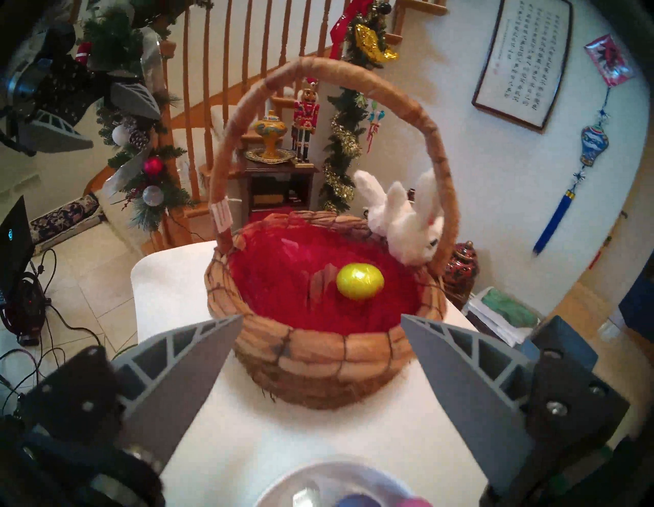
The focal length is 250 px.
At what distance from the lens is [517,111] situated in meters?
0.946

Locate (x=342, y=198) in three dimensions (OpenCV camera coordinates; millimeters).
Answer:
(105, -272, 1277)

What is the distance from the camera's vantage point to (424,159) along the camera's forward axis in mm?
1306

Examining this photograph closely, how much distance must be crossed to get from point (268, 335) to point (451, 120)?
1.394m

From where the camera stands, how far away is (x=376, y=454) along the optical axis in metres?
0.215

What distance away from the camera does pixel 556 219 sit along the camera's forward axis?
0.958 m

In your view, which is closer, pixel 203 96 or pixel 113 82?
pixel 113 82

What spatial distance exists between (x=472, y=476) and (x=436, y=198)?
278 millimetres

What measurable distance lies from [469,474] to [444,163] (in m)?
0.298

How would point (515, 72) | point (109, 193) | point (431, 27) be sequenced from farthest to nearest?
point (431, 27) → point (515, 72) → point (109, 193)

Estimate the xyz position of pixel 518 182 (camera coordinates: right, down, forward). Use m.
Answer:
(0.935, -0.325, 1.064)

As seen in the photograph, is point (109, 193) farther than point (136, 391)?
Yes

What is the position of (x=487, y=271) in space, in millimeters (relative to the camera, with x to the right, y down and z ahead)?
(907, 111, 1290)

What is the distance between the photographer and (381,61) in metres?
0.915

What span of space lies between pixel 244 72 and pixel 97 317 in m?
1.420

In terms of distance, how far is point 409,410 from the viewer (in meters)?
0.255

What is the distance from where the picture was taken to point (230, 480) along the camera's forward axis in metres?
0.180

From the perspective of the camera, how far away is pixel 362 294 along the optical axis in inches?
8.82

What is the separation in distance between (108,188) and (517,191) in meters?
1.737

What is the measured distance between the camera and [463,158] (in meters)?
1.202

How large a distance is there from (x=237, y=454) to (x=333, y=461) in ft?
0.315

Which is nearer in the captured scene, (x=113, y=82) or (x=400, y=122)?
(x=113, y=82)

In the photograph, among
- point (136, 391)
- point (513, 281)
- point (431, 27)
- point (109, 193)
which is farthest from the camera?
point (513, 281)
